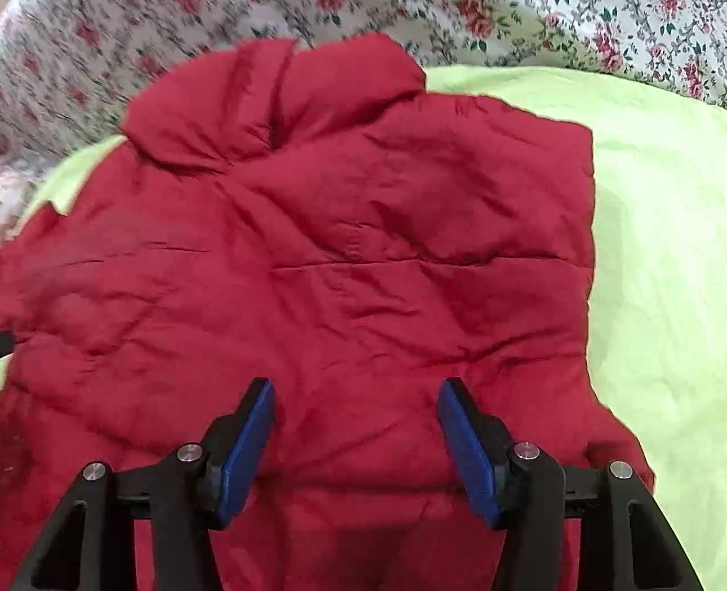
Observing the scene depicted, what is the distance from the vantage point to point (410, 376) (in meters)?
0.131

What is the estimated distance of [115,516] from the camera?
0.174 feet

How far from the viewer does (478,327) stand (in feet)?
0.436

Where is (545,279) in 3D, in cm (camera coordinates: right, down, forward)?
(7.4, -0.6, 12.7)

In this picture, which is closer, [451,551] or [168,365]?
[451,551]

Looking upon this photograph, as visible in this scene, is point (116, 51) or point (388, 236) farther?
point (116, 51)

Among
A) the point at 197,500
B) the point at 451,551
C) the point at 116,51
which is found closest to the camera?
the point at 197,500

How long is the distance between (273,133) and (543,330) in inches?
8.48

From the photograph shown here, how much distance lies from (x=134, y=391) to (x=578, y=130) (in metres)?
0.272

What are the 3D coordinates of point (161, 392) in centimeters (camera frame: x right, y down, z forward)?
(-9.0, 4.4, 13.2)

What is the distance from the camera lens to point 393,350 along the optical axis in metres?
0.136

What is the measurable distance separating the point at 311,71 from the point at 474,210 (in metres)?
0.170

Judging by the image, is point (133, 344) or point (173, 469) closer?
point (173, 469)

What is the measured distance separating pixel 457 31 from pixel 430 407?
0.333 m

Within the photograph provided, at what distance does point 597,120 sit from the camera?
0.221m

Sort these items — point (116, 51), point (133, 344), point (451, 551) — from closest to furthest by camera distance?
point (451, 551) → point (133, 344) → point (116, 51)

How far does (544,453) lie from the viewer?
72 mm

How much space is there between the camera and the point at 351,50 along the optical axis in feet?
0.697

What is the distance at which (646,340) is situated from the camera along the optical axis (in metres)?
0.140

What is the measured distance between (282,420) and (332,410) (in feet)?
0.066

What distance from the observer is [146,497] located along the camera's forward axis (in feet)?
0.200

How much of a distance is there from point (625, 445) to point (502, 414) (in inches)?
2.14

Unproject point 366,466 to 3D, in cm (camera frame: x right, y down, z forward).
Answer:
(0.2, 6.0, 11.3)
